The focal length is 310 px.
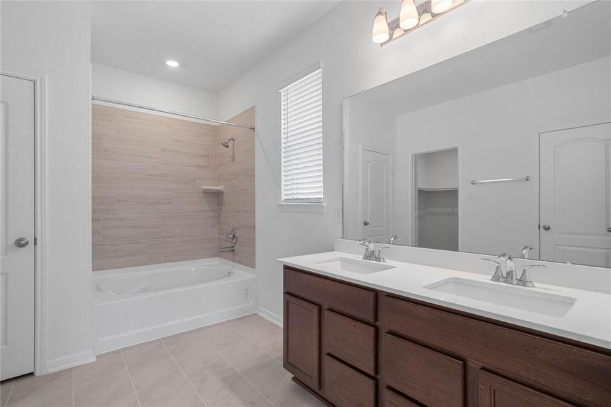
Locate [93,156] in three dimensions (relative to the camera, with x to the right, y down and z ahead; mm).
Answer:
(-2298, -510, 3342)

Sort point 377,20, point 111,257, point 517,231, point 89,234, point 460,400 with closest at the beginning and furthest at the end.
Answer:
point 460,400
point 517,231
point 377,20
point 89,234
point 111,257

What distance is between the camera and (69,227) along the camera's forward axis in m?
2.23

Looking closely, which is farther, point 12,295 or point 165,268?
point 165,268

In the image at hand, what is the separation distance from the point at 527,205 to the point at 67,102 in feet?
9.69

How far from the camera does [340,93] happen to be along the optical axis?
7.89ft

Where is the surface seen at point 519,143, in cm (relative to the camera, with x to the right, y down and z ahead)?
(101, -28, 145)

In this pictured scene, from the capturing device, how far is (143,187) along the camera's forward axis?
3652 mm

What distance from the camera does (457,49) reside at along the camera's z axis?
1.70 m

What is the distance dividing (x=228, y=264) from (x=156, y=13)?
2750mm

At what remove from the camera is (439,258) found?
1.78 metres

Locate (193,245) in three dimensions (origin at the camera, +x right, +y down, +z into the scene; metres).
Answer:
(-1.46, 0.55, 4.03)

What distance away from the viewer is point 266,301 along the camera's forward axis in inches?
127

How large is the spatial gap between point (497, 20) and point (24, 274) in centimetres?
321

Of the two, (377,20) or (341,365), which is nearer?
(341,365)

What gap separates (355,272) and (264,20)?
216cm

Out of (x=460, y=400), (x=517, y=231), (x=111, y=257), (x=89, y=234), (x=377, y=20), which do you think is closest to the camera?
(x=460, y=400)

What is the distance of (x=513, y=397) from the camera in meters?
1.00

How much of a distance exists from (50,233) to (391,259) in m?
2.36

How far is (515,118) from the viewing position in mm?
1466

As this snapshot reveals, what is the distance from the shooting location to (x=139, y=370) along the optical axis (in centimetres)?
219

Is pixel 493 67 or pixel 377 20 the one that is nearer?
pixel 493 67

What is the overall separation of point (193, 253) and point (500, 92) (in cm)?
368
